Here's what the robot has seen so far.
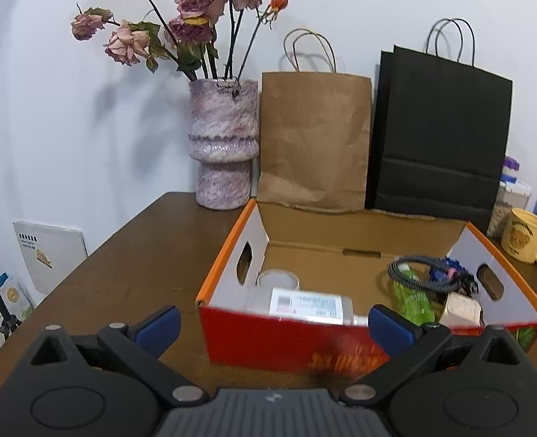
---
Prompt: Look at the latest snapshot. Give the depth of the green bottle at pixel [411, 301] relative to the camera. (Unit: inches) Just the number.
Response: 10.6

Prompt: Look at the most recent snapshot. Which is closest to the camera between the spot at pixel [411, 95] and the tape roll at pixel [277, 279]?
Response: tape roll at pixel [277, 279]

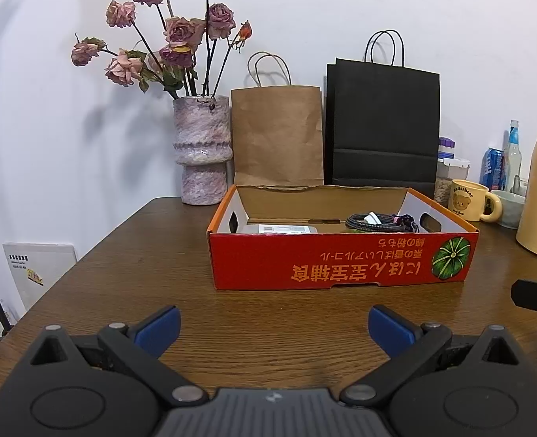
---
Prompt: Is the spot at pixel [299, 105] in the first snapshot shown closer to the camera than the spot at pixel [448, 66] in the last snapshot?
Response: yes

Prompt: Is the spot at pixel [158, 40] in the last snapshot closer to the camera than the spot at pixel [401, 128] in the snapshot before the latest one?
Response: no

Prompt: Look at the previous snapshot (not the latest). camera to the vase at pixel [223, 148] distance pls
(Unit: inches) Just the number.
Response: 19.2

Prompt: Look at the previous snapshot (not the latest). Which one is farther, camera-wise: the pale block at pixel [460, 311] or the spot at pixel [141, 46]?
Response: spot at pixel [141, 46]

